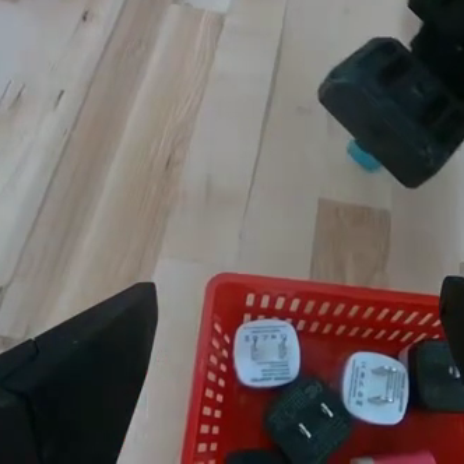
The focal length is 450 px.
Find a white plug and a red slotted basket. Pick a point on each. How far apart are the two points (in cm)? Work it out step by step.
White plug: at (267, 347), depth ~ 20.7 cm
Red slotted basket: at (348, 319), depth ~ 21.9 cm
Offset in the image plane ~ 4.1 cm
Depth offset = 21.9 - 20.7 = 1.2 cm
Total distance = sqrt(offset in the image plane**2 + depth offset**2) = sqrt(4.1**2 + 1.2**2) = 4.3 cm
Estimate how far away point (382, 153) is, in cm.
17.3
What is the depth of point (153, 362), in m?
0.237
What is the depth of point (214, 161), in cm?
29.2
